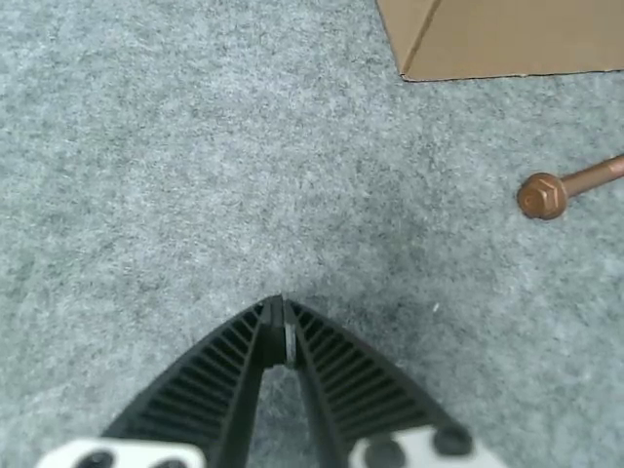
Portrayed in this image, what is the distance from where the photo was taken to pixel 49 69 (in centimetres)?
18.8

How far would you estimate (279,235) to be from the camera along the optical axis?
0.175 metres

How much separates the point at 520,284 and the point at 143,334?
0.148 meters

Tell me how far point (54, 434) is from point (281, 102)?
0.501 feet

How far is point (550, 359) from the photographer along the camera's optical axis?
0.172 meters

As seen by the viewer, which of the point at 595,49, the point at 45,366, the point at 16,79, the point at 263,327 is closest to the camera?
the point at 263,327

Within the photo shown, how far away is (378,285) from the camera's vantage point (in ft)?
0.569

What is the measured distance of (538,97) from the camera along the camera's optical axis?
0.225m

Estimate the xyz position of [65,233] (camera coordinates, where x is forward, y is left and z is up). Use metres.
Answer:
(0.163, 0.090, 0.000)

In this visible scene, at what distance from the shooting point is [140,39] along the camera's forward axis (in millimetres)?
201

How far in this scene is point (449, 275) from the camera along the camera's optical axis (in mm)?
179

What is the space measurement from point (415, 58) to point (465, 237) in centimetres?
8.5

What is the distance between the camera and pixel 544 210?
18.4cm

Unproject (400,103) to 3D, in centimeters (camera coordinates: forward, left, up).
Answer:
(21.0, -4.3, 6.2)

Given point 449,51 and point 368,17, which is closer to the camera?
point 449,51

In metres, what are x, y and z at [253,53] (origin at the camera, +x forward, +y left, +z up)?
(0.209, 0.027, 0.086)

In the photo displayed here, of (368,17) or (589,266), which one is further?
(368,17)

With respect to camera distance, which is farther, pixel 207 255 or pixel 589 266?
pixel 589 266

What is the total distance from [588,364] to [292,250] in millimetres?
125

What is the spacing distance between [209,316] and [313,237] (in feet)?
0.166

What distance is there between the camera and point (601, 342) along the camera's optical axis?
178mm

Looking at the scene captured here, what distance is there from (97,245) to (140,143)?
4.6cm

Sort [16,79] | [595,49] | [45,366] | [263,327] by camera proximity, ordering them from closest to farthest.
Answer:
[263,327] → [45,366] → [16,79] → [595,49]
